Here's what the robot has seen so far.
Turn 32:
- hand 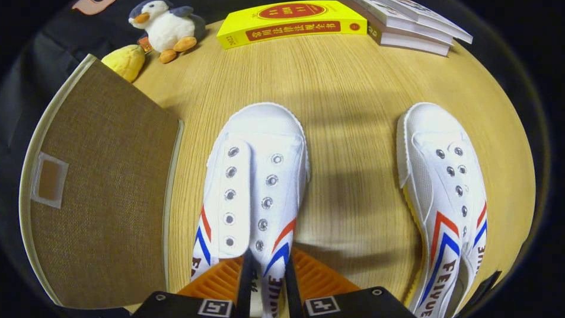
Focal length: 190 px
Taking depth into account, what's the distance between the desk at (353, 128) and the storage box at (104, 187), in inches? It's about 9.4in.
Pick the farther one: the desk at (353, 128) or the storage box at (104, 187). My answer is the desk.
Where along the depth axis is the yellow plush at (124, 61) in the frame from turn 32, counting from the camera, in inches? About 11.1in from the camera.
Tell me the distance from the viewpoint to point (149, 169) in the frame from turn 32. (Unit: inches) Maybe 6.6in.
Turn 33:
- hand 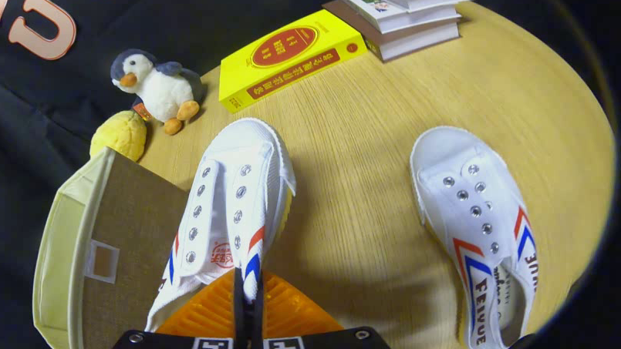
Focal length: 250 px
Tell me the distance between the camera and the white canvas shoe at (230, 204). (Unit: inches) Roughly 6.2in.
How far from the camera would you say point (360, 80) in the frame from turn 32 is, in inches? Roughly 8.3in from the viewpoint.
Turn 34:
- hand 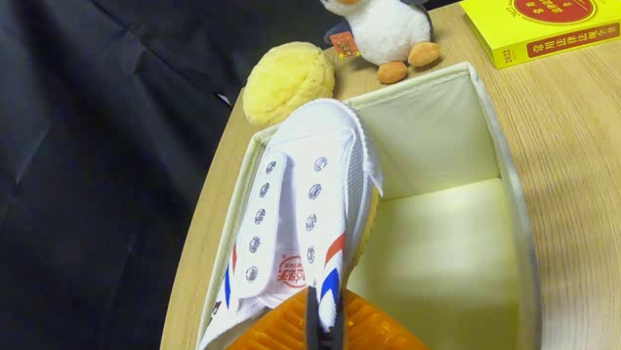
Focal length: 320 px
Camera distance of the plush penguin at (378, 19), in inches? About 15.5in from the camera.
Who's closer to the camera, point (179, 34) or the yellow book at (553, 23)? The yellow book at (553, 23) is closer.
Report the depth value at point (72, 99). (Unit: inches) 27.2in from the camera.
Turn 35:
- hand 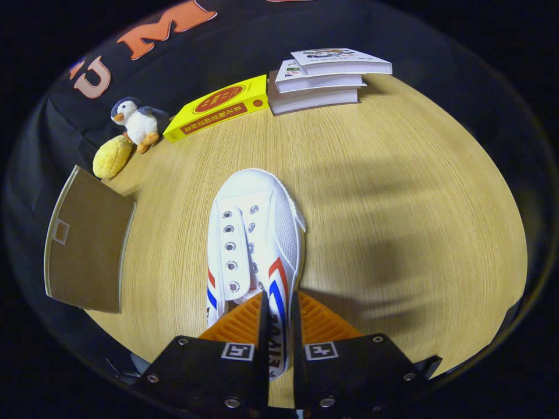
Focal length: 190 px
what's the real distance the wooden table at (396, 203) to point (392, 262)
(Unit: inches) Around 2.7in.
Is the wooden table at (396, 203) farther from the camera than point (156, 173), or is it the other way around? I'd go with point (156, 173).
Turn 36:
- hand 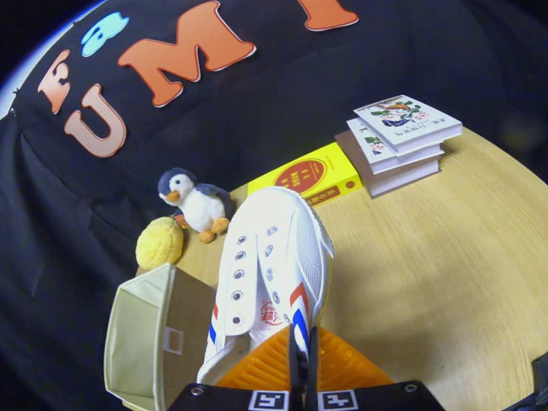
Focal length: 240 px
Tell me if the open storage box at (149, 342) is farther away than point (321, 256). Yes.
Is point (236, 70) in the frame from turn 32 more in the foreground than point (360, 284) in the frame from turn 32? No.
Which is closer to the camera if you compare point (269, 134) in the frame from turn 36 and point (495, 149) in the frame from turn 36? The nearer one is point (495, 149) in the frame from turn 36.
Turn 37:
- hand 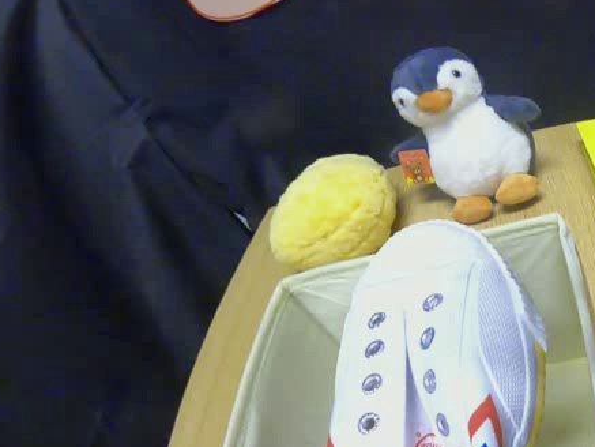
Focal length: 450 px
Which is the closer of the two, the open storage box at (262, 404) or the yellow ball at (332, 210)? Should be the open storage box.
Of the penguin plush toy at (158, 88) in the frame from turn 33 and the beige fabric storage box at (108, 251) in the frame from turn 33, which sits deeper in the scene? I'd go with the penguin plush toy.
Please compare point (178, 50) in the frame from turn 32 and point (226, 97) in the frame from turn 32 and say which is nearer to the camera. point (226, 97) in the frame from turn 32
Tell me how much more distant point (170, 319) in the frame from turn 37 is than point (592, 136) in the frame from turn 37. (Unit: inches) Depth difference is 22.3in.
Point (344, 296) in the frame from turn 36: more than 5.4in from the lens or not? Yes.
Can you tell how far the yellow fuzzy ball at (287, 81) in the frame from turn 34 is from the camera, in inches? I'd estimate 17.7in.
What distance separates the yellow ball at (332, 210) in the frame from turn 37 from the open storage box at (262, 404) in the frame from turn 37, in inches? About 11.6in, straight-line.
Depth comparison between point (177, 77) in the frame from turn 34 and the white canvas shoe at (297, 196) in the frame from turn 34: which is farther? Point (177, 77) in the frame from turn 34 sits farther back.
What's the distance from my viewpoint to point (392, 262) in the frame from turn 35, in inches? Point (392, 262) in the frame from turn 35 sits about 5.5in away.
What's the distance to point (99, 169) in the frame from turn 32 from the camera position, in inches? 4.1in, roughly.
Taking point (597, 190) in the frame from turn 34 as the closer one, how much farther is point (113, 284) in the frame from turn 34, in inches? About 19.1in further away.
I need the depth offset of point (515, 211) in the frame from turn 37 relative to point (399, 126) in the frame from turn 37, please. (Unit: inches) Looks like -13.3in.
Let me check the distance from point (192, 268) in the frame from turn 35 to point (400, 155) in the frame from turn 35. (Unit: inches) About 11.6in, straight-line.
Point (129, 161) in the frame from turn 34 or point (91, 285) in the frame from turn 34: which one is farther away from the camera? Point (129, 161) in the frame from turn 34 is the more distant one.
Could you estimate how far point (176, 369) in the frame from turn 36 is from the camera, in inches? 7.9in, roughly.
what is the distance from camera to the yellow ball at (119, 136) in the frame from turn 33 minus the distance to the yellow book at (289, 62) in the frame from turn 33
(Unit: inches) by 2.4in
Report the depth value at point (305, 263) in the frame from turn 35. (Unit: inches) It's about 6.5in away.
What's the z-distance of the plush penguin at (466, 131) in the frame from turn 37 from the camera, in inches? Close to 17.8in.
